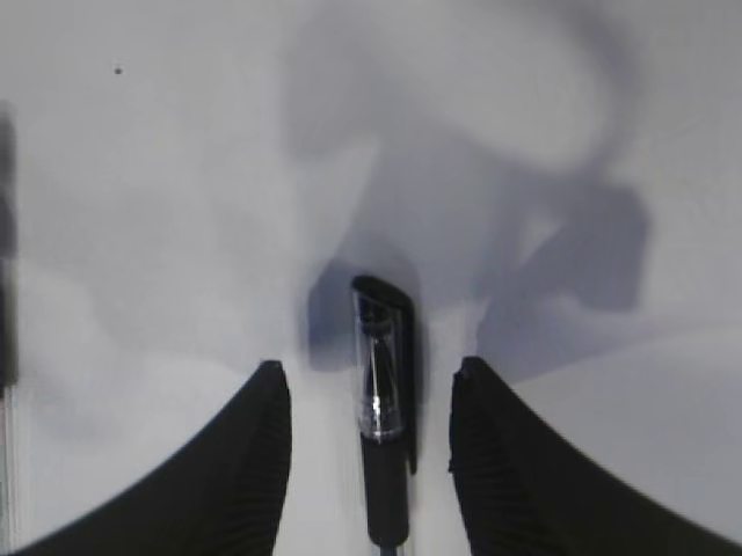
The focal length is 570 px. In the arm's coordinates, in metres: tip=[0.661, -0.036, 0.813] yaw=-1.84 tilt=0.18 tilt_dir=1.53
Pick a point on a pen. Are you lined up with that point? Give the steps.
Pen: pixel (385, 404)
Where the gripper would land: (369, 368)
Error right in the image ≈ 0.004 m
Error up in the image ≈ -0.009 m
Image right, in the arm's axes = (cos(yaw), sin(yaw)) = (cos(-1.84), sin(-1.84)) = (-0.266, -0.964)
Image up, in the arm's axes = (-sin(yaw), cos(yaw)) = (0.964, -0.266)
Move = error right * image right + error up * image up = 0.004 * (-0.266, -0.964) + (-0.009) * (0.964, -0.266) = (-0.010, -0.001) m
Goal = tip + move = (0.661, -0.036) + (-0.010, -0.001) = (0.651, -0.037) m
Length of the move = sqrt((-0.010)^2 + (-0.001)^2) = 0.010 m
Lined up (within 0.02 m)? 0.010 < 0.02, so yes
